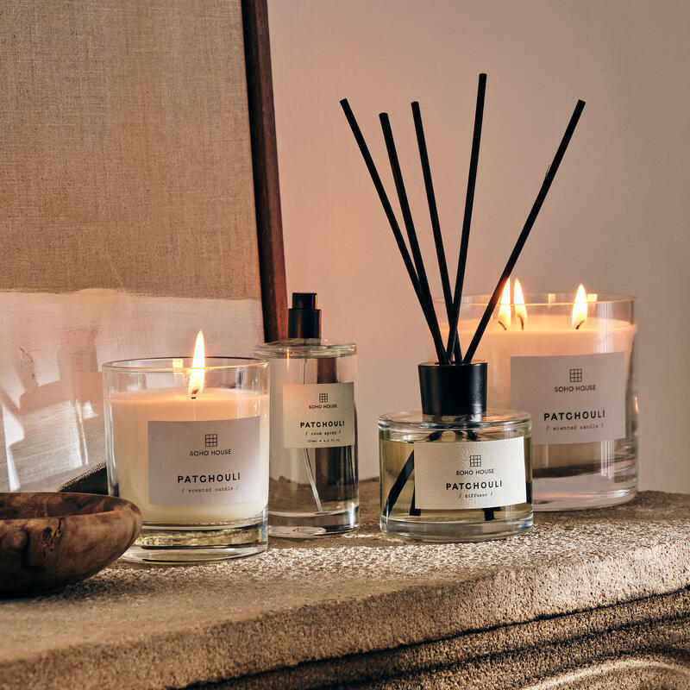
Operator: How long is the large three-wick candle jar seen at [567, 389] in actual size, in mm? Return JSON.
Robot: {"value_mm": 149}
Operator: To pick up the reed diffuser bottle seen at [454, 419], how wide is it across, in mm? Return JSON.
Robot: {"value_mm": 84}
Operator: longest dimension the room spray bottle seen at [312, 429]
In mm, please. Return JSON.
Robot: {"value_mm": 145}
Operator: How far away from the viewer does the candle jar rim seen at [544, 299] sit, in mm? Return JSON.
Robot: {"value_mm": 982}
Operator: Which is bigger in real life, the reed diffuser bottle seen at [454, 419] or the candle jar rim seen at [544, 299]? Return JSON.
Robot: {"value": "reed diffuser bottle"}
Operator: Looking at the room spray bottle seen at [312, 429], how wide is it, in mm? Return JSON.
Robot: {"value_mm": 50}
